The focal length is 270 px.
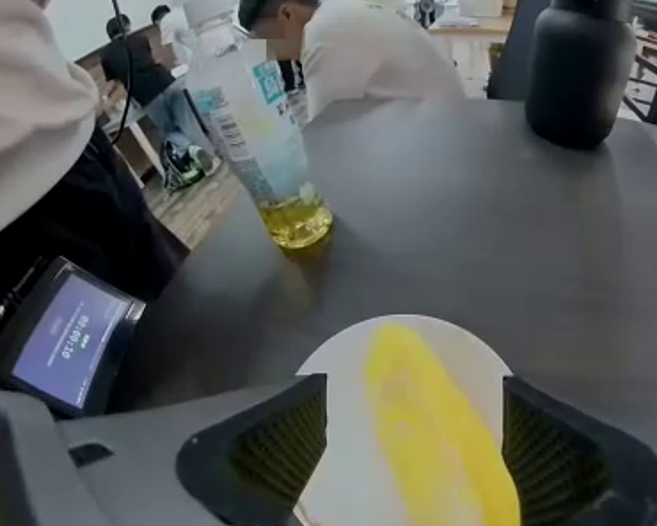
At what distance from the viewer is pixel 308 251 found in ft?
0.887

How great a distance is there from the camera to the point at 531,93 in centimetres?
26.2

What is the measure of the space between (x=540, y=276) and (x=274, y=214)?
0.236 m

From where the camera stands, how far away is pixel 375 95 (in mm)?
581

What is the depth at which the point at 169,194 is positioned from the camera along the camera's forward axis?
2.095 m

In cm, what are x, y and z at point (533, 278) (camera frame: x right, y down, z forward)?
(16.3, 1.4, 17.6)

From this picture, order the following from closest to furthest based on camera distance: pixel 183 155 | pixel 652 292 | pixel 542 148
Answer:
pixel 652 292 < pixel 542 148 < pixel 183 155

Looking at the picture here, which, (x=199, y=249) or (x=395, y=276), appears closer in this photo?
(x=395, y=276)

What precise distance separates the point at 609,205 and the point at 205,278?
1.466ft

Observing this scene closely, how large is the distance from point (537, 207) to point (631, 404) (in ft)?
0.656

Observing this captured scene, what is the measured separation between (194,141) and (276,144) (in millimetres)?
2253

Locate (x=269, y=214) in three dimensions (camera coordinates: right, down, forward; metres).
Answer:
(-0.054, -0.043, 0.245)

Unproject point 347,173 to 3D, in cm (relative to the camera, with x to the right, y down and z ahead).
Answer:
(2.1, -11.5, 33.7)

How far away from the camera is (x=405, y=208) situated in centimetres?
26.7

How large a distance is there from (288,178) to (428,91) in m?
0.577

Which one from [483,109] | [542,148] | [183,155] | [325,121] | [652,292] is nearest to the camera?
[652,292]

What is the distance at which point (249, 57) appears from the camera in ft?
0.498

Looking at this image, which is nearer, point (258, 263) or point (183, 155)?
point (258, 263)

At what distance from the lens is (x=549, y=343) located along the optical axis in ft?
0.471

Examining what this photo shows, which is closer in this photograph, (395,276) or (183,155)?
(395,276)

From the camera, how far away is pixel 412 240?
0.239 m

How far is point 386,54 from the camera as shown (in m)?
0.544

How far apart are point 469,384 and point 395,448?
0.060 meters
